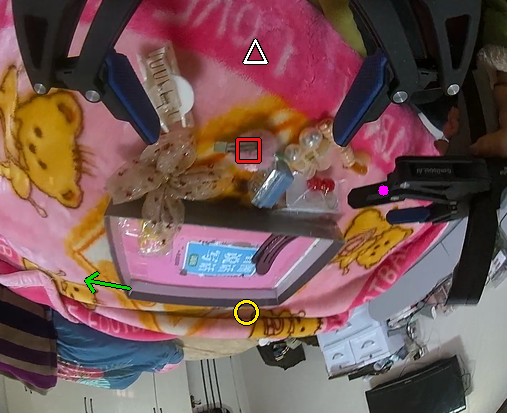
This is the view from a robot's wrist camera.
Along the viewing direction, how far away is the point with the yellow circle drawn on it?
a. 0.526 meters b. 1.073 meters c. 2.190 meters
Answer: a.
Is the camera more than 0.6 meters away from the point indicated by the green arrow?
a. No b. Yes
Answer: a.
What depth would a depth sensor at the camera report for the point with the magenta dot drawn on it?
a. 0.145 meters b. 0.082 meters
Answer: a.
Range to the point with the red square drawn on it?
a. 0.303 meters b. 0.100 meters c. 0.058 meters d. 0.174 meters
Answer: d.
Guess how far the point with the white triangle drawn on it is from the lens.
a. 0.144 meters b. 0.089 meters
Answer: a.
